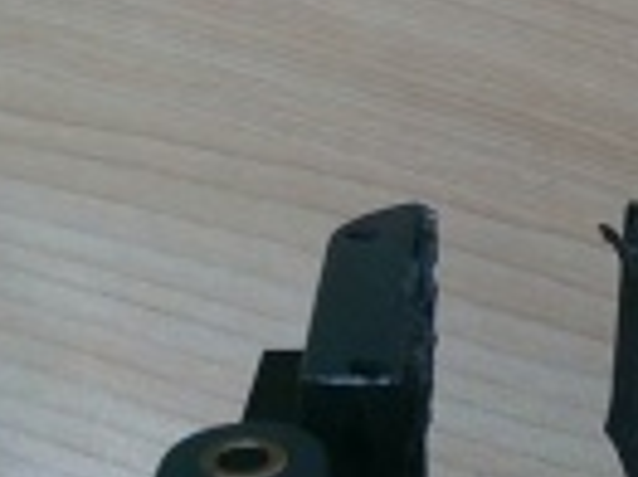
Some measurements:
Query: Depth to the point at column 504, row 124, please.
A) 110 mm
B) 383 mm
C) 206 mm
D) 59 mm
Result: C
Query: What is the distance between the camera and the point at column 60, row 26?
A) 121 mm
B) 426 mm
C) 227 mm
D) 65 mm
Result: C
Query: What's the spatial distance between the point at column 192, row 348 and the point at column 513, row 51?
A) 91 mm
B) 58 mm
Result: A
Query: I'd like to know how much farther the point at column 513, row 51 is than the point at column 70, row 377 from where the camera is.
A) 84 mm
B) 56 mm
C) 37 mm
D) 25 mm
Result: C
Query: What distance is the point at column 51, row 270 from the camera at?
A) 306 mm
B) 192 mm
Result: B
